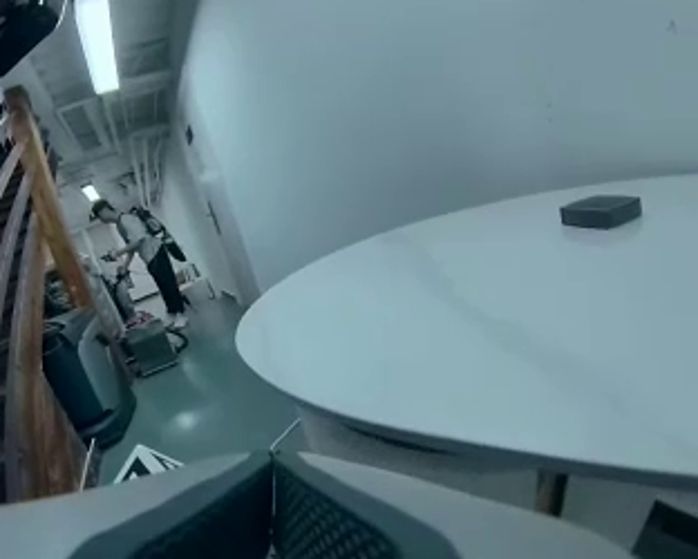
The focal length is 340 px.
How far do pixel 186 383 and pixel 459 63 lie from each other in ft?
7.209

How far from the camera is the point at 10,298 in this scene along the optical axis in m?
1.106

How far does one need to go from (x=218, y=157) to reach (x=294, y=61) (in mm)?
1425

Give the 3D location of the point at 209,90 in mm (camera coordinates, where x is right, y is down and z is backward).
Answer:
(-895, -1289, -1967)

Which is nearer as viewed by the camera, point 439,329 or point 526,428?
point 526,428

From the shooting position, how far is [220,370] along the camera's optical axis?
2092mm

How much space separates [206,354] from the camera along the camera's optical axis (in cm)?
239.2

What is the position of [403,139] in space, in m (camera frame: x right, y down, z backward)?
(0.158, -0.382, -0.907)

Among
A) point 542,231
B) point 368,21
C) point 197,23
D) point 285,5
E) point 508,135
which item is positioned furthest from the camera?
point 197,23

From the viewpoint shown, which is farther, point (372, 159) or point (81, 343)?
point (81, 343)

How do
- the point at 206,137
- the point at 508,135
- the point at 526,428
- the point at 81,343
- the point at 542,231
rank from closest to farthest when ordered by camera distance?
the point at 526,428, the point at 542,231, the point at 508,135, the point at 81,343, the point at 206,137

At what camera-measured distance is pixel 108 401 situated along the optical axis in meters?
1.465

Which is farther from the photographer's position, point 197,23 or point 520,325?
point 197,23

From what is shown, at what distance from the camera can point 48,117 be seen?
83.84 inches

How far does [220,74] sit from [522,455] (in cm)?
220.6

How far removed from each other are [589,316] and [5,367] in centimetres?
162.5

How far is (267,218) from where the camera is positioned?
1.979 meters

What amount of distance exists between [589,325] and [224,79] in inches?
83.47

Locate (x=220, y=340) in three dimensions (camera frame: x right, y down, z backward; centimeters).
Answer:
(-103.8, 51.0, -259.5)

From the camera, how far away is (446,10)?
2.060 ft

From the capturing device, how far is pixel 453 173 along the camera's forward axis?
828 millimetres

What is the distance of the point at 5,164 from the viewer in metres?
1.163

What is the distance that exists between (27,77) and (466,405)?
3.049 m
